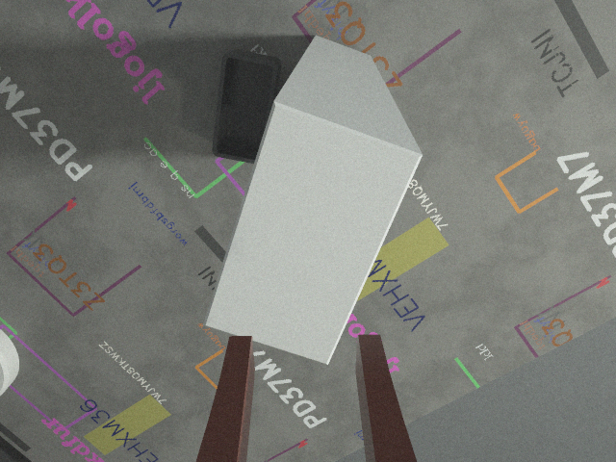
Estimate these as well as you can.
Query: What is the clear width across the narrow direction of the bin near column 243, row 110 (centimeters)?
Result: Roughly 3 cm.
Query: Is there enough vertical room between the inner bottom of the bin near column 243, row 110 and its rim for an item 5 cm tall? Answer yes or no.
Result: No.
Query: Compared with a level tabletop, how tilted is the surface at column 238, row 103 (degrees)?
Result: Roughly 0 degrees.
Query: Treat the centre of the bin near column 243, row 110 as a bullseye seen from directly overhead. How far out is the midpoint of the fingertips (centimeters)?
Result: Roughly 6 cm.
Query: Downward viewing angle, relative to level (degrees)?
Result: Roughly 66 degrees.
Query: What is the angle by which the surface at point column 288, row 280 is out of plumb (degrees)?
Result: Roughly 90 degrees.
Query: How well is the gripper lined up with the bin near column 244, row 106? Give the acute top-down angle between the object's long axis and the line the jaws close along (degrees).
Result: Roughly 79 degrees.
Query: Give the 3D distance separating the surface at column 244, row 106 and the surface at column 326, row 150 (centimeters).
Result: Roughly 26 cm.
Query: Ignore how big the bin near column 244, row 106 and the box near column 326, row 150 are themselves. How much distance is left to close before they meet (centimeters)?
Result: Roughly 1 cm.
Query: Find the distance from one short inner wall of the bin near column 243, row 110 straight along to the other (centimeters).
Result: Roughly 7 cm.
